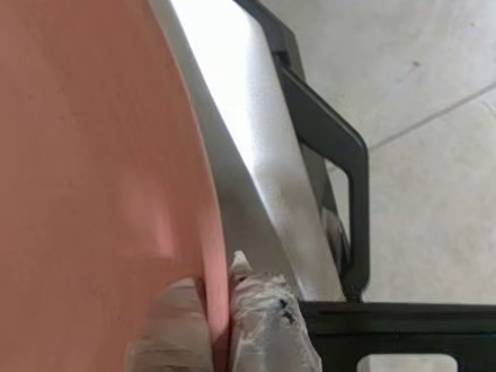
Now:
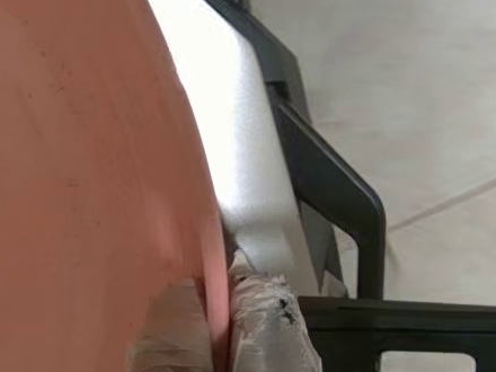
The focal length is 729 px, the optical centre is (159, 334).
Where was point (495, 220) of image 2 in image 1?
[395, 167]
